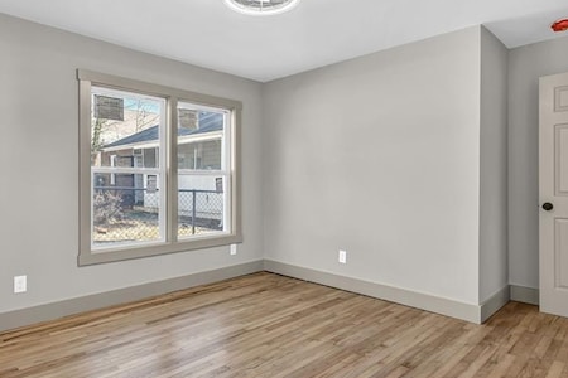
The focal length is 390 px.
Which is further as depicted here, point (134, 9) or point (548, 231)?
point (548, 231)

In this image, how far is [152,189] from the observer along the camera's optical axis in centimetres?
404

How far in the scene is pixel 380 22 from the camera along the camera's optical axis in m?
3.24

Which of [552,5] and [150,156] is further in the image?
[150,156]

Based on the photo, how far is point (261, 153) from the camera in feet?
16.8

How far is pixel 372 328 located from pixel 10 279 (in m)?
2.90

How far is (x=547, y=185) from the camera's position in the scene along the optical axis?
11.8 feet

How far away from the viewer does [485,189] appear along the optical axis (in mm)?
3476

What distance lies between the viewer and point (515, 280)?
391 centimetres

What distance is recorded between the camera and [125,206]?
3.82 meters

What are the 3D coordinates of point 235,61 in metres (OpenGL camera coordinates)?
(-0.54, 1.40, -4.19)

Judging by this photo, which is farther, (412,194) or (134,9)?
(412,194)

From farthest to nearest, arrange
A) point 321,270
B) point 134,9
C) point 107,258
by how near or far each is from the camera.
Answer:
point 321,270 → point 107,258 → point 134,9

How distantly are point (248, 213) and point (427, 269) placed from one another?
7.36 ft

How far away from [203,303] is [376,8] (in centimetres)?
296

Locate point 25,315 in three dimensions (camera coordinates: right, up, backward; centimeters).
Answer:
(-208, -102, -298)

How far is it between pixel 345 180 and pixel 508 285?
1876 mm

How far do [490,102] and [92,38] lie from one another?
3626 millimetres

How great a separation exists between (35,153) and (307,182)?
2.80 meters

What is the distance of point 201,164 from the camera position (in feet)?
15.0

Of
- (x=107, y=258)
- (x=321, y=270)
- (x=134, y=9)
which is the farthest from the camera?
(x=321, y=270)

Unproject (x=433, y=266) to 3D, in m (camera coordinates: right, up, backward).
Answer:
(1.35, -0.71, -3.59)

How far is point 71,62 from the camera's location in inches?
129
